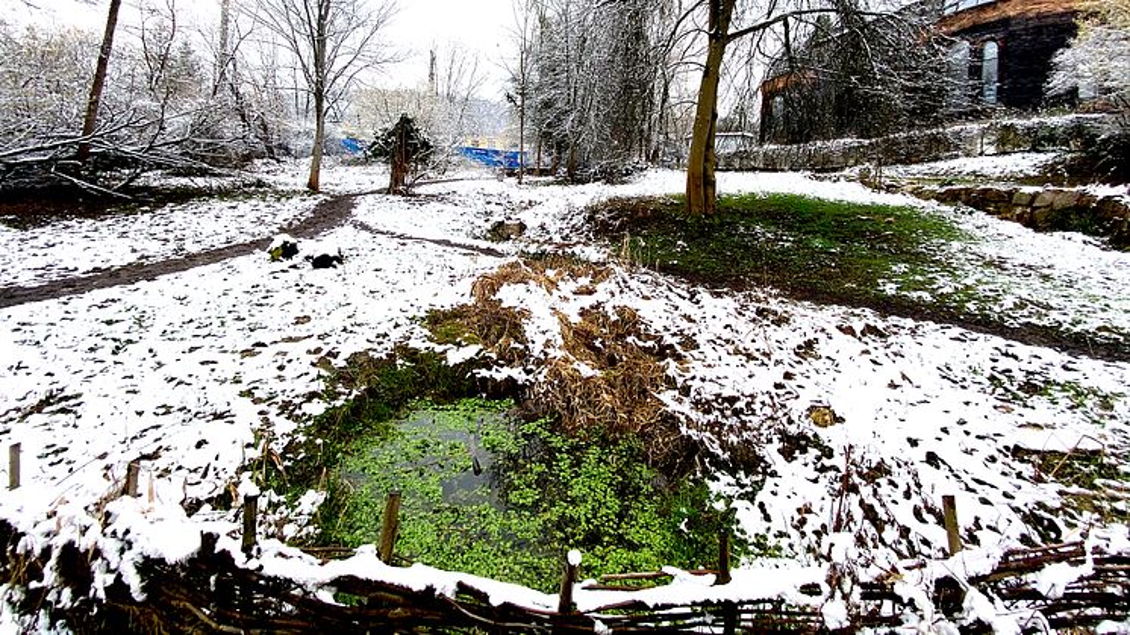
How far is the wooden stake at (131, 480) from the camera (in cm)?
200.6
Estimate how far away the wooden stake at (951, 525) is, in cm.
187.3
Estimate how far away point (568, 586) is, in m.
1.614
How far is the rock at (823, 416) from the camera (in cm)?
459.8
